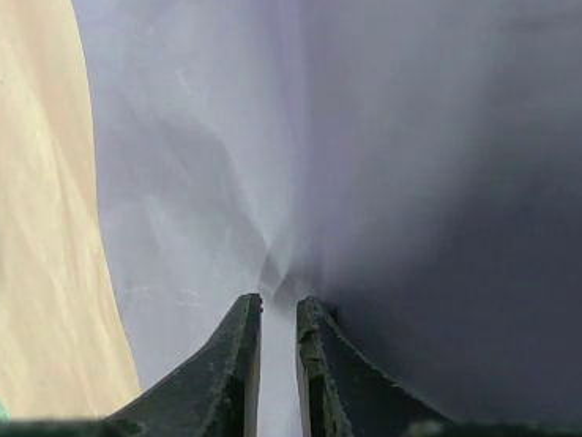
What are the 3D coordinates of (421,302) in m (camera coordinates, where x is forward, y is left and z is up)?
(0.129, -0.027, -0.018)

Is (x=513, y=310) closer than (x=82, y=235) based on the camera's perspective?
Yes

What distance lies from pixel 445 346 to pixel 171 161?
0.086 metres

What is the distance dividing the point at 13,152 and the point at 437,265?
0.169 meters

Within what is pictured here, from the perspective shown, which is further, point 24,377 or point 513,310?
point 24,377

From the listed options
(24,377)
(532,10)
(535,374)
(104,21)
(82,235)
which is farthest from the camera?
(24,377)

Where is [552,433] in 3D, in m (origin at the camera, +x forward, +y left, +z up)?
(0.033, -0.014, -0.012)

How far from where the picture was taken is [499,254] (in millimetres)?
113

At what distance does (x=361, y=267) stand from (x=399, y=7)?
0.180 feet

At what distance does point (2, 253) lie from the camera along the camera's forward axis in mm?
265

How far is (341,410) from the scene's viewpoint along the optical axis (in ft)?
0.263

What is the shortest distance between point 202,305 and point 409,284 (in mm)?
76

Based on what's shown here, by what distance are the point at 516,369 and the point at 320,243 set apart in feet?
0.161

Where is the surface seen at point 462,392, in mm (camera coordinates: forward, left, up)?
(131, -37, -37)

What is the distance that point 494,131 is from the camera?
10.6 centimetres

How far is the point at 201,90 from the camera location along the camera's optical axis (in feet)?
0.488

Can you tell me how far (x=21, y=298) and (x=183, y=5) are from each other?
0.183 metres

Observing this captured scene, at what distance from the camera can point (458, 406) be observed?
0.434 ft

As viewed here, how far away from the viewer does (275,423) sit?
0.179m

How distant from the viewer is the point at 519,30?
9.8 centimetres

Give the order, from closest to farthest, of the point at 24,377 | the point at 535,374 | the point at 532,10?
the point at 532,10, the point at 535,374, the point at 24,377

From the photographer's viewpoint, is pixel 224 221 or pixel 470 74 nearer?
pixel 470 74

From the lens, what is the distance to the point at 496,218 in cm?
11.1
